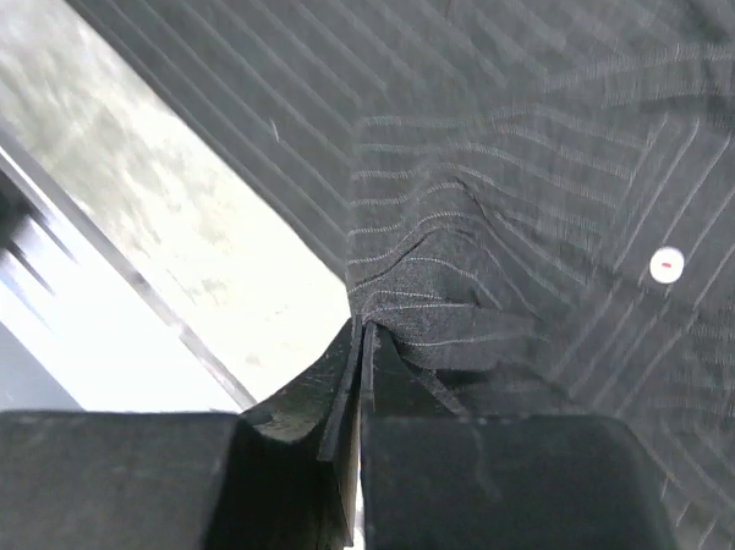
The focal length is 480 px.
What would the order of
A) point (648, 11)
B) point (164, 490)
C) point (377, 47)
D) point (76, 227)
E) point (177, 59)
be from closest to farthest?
point (164, 490)
point (648, 11)
point (377, 47)
point (177, 59)
point (76, 227)

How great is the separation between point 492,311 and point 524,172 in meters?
0.061

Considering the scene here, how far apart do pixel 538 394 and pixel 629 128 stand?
12.1cm

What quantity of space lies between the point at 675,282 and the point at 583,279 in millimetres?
36

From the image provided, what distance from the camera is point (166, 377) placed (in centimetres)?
28.6

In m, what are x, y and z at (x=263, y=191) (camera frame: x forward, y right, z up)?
(0.245, -0.053, 0.043)

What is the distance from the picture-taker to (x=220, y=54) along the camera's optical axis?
0.759ft

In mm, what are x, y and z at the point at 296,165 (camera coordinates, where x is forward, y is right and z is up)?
(237, -35, 54)

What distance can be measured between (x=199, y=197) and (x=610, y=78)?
0.201 meters

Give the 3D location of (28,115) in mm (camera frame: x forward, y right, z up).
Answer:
(268, -187, 88)

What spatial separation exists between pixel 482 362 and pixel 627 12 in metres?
0.152

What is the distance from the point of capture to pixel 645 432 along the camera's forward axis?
211 mm

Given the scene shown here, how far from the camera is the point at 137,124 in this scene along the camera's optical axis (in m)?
0.253

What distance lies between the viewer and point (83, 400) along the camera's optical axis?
1.013 feet

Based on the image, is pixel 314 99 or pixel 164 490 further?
pixel 314 99

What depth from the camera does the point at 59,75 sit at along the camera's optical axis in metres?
0.257

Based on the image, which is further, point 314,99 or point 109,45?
point 109,45

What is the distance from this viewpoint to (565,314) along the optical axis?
21.0 centimetres

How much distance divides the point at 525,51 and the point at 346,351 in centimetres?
15.4

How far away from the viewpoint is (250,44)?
0.740 ft

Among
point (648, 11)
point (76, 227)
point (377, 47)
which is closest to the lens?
point (648, 11)

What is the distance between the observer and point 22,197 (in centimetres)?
28.1

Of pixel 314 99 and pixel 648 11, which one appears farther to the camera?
pixel 314 99
